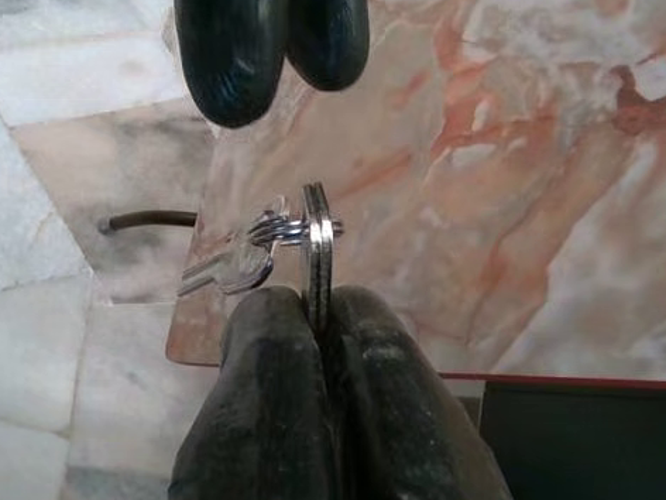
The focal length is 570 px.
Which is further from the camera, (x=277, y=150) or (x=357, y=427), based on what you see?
(x=277, y=150)

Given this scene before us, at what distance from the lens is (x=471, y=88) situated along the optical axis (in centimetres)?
44.1

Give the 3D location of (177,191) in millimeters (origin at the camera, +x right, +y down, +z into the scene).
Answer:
(-265, -98, 952)

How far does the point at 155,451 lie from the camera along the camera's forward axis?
2.804 ft

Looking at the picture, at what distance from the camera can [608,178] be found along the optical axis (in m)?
0.34

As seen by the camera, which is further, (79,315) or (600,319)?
(79,315)

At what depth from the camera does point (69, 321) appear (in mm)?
811

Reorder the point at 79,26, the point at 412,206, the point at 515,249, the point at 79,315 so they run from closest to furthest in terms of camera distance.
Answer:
the point at 515,249, the point at 412,206, the point at 79,315, the point at 79,26

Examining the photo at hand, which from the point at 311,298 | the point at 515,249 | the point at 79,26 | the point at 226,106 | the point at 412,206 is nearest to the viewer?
the point at 311,298

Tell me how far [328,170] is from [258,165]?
5.11 inches

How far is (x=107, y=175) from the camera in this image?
0.88 m

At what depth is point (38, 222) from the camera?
810mm

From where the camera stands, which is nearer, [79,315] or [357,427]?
[357,427]

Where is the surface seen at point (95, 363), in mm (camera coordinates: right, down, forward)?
(-357, 172, 822)

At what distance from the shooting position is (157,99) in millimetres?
960

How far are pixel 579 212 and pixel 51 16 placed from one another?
868 mm

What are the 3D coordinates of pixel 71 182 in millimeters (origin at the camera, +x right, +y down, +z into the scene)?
(-401, -102, 848)

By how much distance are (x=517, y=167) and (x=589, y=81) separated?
6.6cm

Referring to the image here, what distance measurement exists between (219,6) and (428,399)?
0.264 ft

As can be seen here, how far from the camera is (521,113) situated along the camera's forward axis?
399 mm

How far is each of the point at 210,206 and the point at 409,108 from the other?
0.31m

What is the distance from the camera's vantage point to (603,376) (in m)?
0.30

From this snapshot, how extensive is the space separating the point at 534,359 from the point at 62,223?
73.0 centimetres
